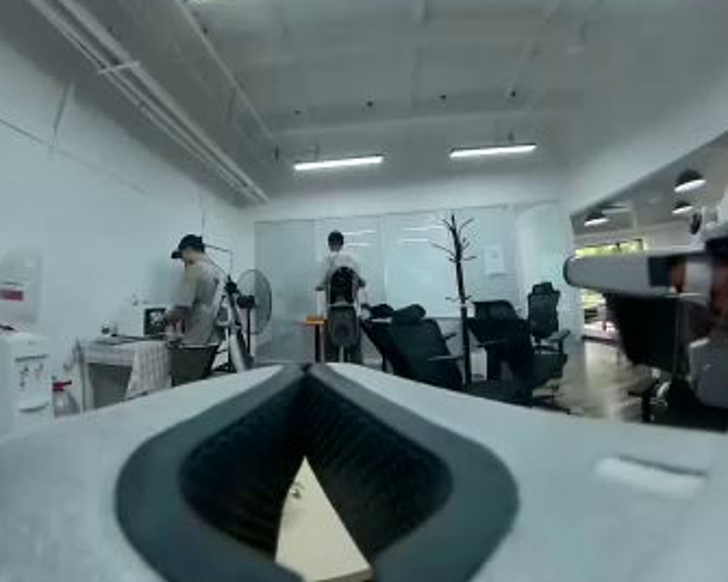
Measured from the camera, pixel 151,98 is 205 centimetres away.
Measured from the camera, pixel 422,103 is 430 centimetres away.
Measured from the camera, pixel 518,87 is 405 centimetres away.
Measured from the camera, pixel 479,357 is 434 centimetres away.
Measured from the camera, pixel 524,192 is 539 centimetres away.
